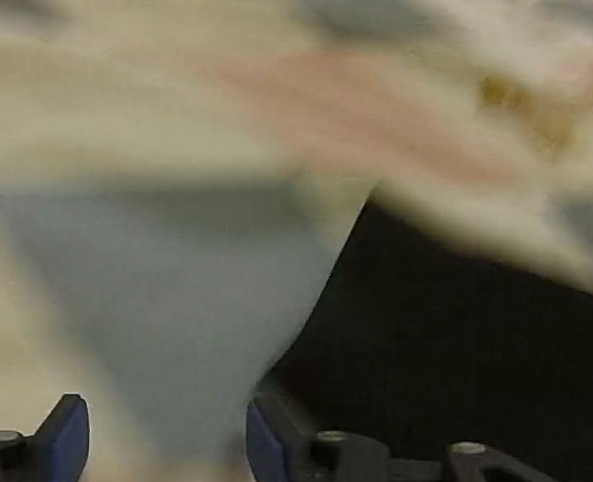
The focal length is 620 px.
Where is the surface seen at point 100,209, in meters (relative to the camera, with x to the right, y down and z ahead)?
(-0.071, -0.012, 0.220)

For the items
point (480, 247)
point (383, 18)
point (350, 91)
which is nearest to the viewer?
point (480, 247)

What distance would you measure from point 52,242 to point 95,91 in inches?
3.35

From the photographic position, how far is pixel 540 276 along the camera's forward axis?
24.8 cm

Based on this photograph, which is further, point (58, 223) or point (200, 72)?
point (200, 72)

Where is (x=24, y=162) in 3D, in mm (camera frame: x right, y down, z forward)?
(-102, -31, 221)

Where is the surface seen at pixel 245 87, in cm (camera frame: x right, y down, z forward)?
(-2.3, -7.2, 28.9)

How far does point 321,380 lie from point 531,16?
1.153 ft

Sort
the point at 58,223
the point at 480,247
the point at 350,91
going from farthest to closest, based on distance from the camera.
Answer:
the point at 350,91
the point at 480,247
the point at 58,223

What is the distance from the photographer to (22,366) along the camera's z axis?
0.576 feet

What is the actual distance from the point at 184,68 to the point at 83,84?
2.01 inches

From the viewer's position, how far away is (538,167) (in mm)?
313

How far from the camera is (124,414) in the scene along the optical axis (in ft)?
0.58

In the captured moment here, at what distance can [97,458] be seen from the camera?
0.17 m

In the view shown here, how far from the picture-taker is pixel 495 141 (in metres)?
0.32

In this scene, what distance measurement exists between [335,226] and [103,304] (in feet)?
0.32

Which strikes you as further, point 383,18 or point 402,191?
point 383,18

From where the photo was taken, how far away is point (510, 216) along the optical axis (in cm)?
28.2

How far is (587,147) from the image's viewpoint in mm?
328

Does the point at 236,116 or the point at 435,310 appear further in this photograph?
the point at 236,116

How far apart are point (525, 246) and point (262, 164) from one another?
0.12 metres

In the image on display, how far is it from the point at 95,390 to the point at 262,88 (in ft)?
0.56

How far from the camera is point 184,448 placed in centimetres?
17.7
